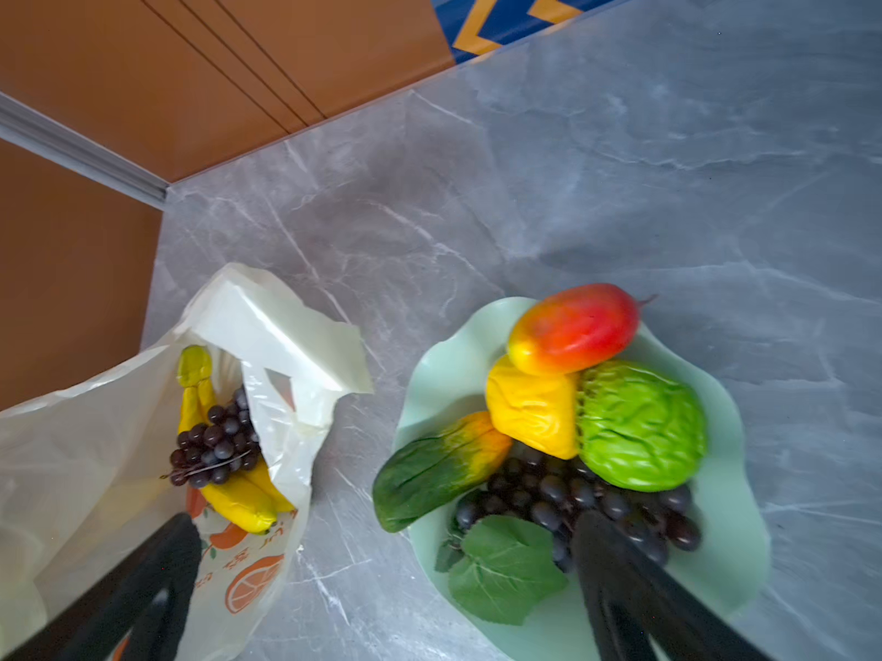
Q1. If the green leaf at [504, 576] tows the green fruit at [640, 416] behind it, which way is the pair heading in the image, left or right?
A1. left

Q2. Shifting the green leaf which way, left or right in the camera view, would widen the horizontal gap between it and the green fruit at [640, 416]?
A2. left

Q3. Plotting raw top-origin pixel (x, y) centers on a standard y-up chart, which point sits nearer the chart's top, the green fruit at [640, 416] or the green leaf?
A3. the green leaf

